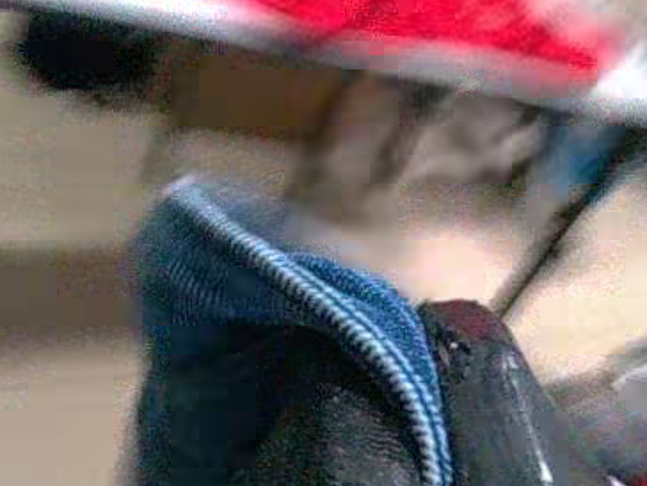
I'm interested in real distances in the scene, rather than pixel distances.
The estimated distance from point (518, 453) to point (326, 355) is 0.8 inches.
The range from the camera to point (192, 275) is 3.4 inches.
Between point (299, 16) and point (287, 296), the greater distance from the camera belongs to point (299, 16).
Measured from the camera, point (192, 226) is 3.4 inches away.
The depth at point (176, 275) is 3.5 inches.
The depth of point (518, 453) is 2.5 inches.
